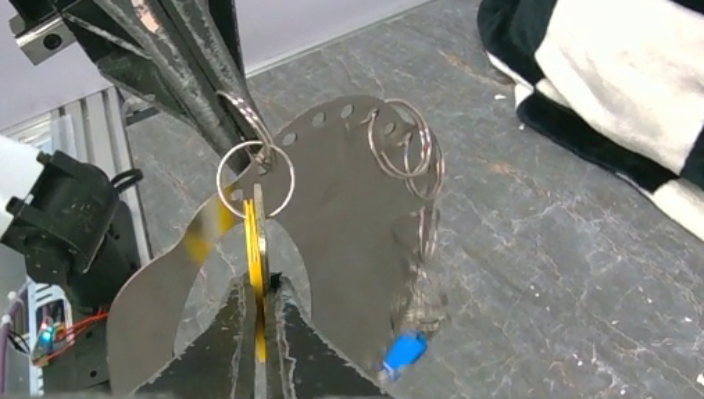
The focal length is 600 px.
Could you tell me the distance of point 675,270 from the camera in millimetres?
488

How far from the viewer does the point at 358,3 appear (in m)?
0.81

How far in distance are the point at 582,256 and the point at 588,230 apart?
2.8 centimetres

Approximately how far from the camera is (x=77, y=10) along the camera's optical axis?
0.556 feet

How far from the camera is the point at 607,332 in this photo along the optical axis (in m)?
0.46

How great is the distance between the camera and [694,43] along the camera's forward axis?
18.07 inches

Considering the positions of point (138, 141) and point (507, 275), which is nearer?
point (507, 275)

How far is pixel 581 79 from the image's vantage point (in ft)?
1.79

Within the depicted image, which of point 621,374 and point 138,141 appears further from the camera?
point 138,141

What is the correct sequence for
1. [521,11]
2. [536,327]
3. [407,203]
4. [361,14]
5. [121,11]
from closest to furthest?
[121,11]
[407,203]
[536,327]
[521,11]
[361,14]

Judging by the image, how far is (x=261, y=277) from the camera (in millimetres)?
134

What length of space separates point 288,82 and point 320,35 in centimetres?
14.9

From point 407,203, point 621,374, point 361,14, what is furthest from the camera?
point 361,14

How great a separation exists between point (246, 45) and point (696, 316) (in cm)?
57.5

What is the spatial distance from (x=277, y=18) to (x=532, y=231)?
1.426 feet

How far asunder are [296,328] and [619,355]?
1.339 feet

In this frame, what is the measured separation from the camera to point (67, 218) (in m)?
0.43

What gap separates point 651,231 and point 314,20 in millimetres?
481

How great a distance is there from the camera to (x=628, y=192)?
0.54m

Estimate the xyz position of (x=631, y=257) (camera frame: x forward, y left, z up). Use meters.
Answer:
(0.499, -0.215, -0.046)

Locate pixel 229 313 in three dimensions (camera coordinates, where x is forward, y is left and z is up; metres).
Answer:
(0.111, 0.023, -0.022)

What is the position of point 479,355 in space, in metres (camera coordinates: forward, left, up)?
(0.462, -0.094, -0.117)

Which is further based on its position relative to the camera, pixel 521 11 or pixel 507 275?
pixel 521 11
